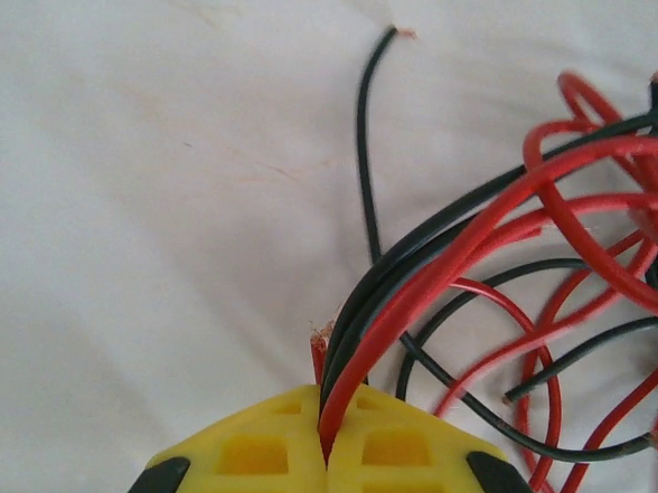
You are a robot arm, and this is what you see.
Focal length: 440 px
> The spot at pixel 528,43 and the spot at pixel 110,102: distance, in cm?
Approximately 12.8 centimetres
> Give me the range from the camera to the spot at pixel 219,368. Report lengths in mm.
Approximately 121 millimetres
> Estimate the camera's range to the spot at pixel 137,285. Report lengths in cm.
Approximately 11.8 centimetres
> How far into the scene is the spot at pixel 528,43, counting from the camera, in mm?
Approximately 140 millimetres
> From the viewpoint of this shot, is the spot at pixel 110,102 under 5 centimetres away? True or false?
False
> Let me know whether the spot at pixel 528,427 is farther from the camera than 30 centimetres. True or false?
False
